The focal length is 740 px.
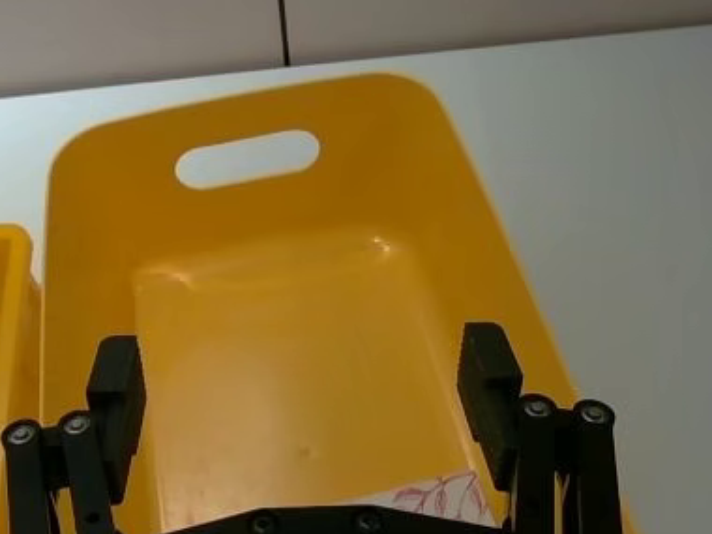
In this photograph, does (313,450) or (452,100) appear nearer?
(313,450)

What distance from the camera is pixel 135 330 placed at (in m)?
0.436

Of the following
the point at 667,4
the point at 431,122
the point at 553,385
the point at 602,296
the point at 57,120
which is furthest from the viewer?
the point at 667,4

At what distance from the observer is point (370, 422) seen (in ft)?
1.358

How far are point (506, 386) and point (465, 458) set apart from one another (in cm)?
25.0

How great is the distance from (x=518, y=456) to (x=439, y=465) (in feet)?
0.844

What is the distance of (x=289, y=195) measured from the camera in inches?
17.85

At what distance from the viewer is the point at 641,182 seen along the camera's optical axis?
535 millimetres

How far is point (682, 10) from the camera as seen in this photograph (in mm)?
630

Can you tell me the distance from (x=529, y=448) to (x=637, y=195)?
1.360 ft

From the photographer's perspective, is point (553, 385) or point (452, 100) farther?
point (452, 100)

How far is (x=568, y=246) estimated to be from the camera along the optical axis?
1.632 feet

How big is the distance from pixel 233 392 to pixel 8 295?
13.5 centimetres

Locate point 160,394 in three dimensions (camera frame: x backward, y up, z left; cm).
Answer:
(-41.4, -7.4, 11.3)

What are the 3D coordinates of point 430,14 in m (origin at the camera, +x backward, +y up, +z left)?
(-0.575, 0.193, -0.055)

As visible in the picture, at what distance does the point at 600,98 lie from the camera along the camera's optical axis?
0.585 m

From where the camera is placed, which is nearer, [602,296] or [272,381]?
[272,381]

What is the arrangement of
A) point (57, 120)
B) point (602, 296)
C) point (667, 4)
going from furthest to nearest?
point (667, 4) > point (57, 120) > point (602, 296)

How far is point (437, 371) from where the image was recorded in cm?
43.4

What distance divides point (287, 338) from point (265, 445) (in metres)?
0.069

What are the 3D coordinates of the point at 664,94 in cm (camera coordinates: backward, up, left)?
(-59.1, 13.1, -23.3)

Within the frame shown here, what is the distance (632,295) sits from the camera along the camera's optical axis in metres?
0.478

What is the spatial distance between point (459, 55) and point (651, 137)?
0.158m
